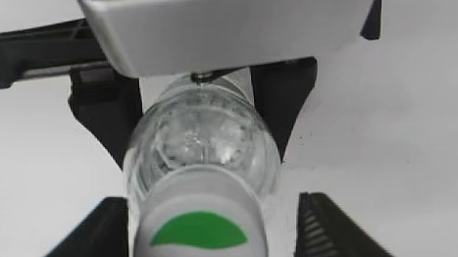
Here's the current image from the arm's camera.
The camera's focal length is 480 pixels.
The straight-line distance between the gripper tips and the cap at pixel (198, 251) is 1.4 cm.
